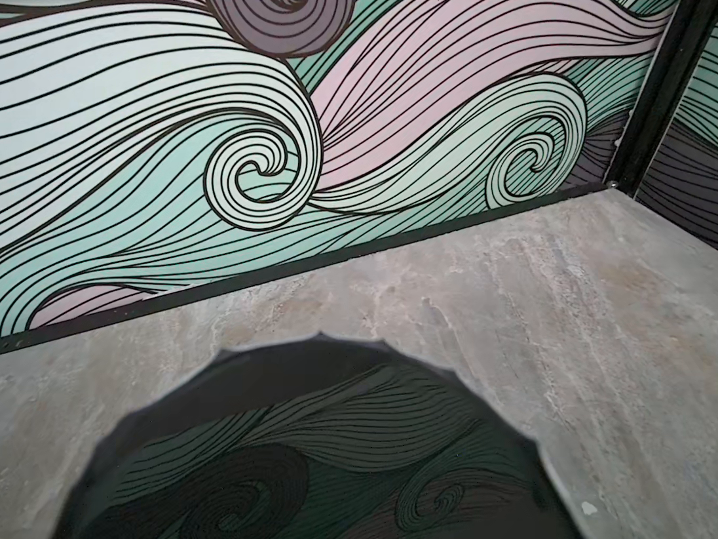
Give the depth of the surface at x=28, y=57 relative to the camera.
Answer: 27.2 centimetres.
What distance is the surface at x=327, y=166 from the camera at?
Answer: 42.7 centimetres.
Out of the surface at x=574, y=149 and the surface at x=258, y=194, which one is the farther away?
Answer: The surface at x=574, y=149.
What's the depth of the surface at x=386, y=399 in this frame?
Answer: 33.9 centimetres.
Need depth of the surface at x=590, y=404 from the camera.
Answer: 34.9 centimetres.
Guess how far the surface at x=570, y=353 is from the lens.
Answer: 38.3 centimetres.
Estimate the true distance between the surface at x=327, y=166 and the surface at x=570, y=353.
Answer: 26.0 centimetres.
